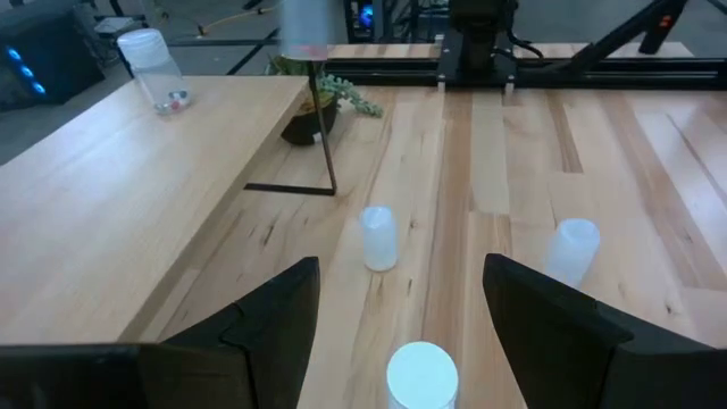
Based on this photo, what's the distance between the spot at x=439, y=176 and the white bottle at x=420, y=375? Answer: roughly 296 millimetres
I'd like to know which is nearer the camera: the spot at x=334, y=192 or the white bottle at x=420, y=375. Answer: the white bottle at x=420, y=375
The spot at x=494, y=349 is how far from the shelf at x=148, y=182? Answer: roughly 289 millimetres
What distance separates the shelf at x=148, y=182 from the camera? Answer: roughly 250 millimetres
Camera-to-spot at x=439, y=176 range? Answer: roughly 460 millimetres
